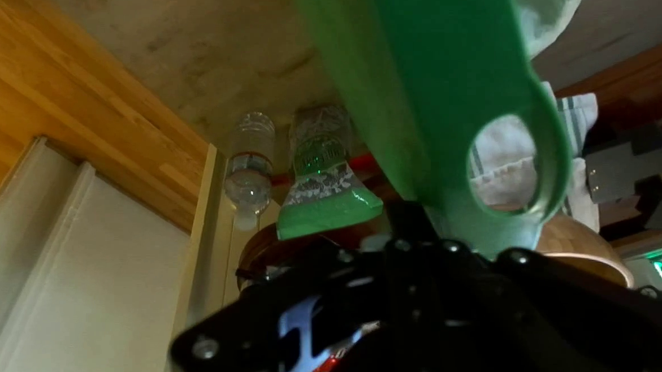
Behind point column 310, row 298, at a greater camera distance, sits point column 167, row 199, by 1.95 meters.
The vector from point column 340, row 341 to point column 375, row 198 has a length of 0.40 meters.
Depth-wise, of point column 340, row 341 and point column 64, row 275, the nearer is point column 340, row 341.
